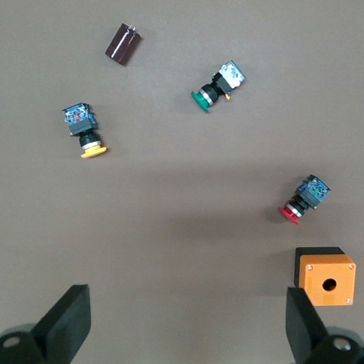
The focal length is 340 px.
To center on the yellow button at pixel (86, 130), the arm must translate left.
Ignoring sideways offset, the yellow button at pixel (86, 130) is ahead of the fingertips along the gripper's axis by 347 millimetres.
